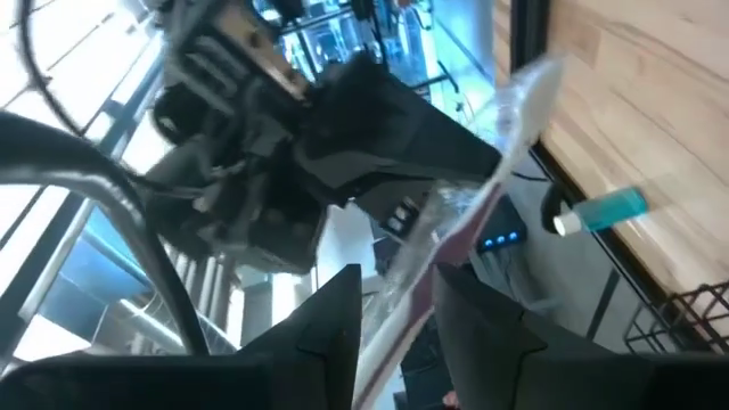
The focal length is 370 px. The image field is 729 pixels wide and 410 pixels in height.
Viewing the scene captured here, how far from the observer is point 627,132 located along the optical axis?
15.64 inches

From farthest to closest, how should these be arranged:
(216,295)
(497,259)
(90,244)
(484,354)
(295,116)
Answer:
(497,259), (216,295), (90,244), (295,116), (484,354)

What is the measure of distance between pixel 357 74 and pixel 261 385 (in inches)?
5.91

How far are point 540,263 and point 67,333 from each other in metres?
3.658

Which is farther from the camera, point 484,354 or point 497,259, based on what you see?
point 497,259

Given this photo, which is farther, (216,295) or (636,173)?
(216,295)

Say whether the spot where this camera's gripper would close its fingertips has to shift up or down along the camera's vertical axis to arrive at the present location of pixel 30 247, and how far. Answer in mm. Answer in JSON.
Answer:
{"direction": "down", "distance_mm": 138}

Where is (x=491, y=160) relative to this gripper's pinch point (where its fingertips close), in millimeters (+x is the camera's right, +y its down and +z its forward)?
(36, -37, 26)

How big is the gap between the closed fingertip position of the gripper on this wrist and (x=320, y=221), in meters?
0.110

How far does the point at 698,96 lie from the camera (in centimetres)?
29.7

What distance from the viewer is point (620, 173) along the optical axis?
0.430 m

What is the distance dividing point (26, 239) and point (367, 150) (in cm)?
189.3

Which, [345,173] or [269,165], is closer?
[345,173]

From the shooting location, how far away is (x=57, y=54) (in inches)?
101.51

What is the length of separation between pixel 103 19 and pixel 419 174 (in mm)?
3990

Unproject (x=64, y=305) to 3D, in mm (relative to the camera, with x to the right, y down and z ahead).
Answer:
(-1724, 555, 2076)

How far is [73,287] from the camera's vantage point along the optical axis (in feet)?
7.144

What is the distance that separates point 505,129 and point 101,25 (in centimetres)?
395.3

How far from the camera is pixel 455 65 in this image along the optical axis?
4004 millimetres

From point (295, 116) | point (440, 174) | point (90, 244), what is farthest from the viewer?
point (90, 244)

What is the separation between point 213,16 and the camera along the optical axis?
137 mm

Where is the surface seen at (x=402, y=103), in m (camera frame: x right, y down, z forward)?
(0.016, -0.046, 0.161)

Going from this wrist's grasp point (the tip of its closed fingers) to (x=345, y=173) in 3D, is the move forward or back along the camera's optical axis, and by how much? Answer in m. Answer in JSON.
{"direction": "forward", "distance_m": 0.061}

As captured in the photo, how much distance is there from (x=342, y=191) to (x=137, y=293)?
2.878 metres

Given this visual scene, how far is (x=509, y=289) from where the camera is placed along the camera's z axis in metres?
3.800

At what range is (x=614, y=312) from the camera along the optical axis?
2385mm

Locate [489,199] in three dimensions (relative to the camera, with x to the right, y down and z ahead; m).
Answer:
(0.044, -0.003, 0.133)
